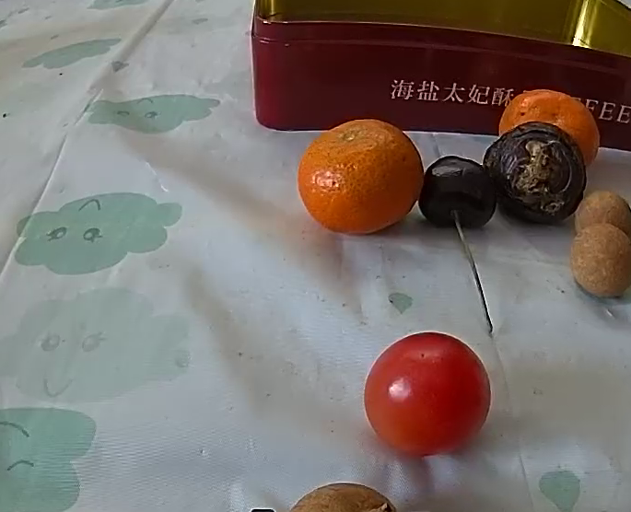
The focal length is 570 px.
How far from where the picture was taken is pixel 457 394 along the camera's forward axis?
12.2cm

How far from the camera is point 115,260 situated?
0.622ft

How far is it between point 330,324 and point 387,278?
27 millimetres

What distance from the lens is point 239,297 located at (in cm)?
17.5

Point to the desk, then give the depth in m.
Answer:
[58,329], 0.167 m

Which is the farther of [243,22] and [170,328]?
[243,22]

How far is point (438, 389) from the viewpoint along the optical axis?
0.12 meters

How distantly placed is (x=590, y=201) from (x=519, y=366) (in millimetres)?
73

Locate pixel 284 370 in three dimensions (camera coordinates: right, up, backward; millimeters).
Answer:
(-9, -32, -154)

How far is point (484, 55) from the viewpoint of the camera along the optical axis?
0.23 m

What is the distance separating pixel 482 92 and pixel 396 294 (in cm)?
11.9

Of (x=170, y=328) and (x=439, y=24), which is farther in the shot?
(x=439, y=24)

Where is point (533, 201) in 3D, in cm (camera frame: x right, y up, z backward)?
(7.8, 2.2, -19.5)

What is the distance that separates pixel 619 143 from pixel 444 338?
0.19 metres

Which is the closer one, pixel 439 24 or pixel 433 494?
pixel 433 494

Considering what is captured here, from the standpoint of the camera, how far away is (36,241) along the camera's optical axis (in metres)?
0.20

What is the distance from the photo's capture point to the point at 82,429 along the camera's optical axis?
0.14 m

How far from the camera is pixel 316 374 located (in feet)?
0.50
